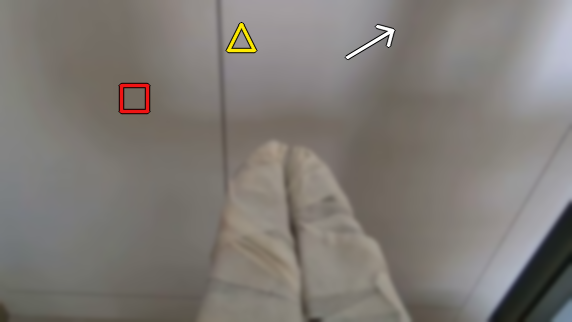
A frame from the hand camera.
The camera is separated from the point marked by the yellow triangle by 64.7 centimeters.
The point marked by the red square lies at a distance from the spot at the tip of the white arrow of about 32.7 centimeters.
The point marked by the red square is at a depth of 70.3 centimeters.
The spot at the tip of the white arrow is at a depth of 65.0 centimeters.
